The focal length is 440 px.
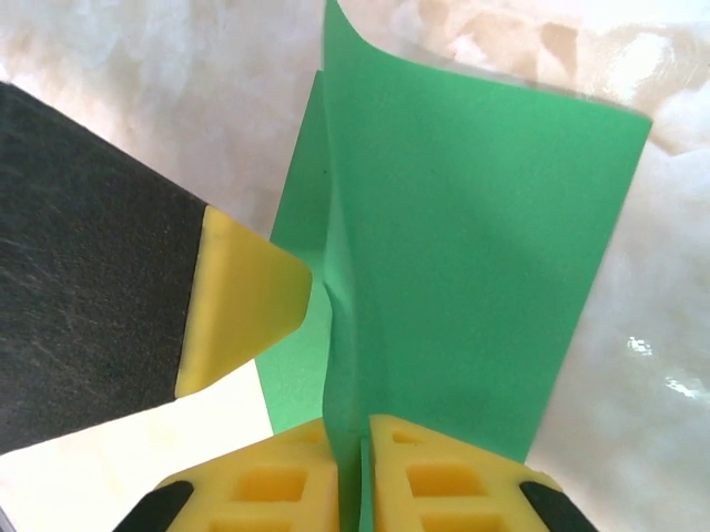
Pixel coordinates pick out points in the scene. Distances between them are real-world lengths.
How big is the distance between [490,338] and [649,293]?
0.127ft

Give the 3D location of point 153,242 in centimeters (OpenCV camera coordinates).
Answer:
(-3.0, -0.4, 6.5)

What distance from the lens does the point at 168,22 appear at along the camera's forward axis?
0.551 ft

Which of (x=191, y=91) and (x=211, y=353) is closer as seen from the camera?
(x=211, y=353)

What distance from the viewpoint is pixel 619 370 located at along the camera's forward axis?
0.106 metres

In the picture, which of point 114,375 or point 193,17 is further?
point 193,17

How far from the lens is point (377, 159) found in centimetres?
12.7

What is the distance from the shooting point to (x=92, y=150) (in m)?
0.060

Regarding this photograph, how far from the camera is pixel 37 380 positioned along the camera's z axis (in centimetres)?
6.0

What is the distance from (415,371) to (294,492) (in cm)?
5.9

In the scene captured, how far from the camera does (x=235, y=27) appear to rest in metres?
0.155

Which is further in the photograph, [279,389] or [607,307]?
[279,389]

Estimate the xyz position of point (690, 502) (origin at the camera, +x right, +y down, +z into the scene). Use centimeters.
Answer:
(7.7, 5.4, 10.0)

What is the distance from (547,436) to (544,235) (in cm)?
5.2

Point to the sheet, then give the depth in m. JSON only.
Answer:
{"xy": [465, 244], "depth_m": 0.117}

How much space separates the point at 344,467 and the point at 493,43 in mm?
113

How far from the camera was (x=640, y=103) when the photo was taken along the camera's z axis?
4.14 inches

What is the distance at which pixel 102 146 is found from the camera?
0.200 feet
